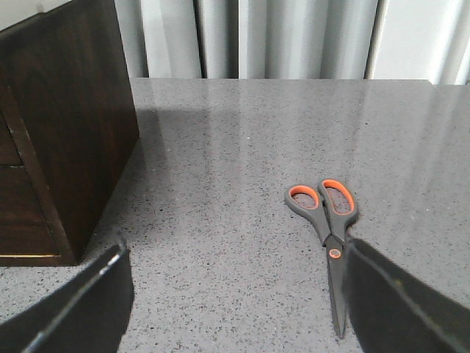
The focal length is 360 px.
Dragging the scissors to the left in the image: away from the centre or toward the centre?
Toward the centre.
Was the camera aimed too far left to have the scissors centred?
Yes.
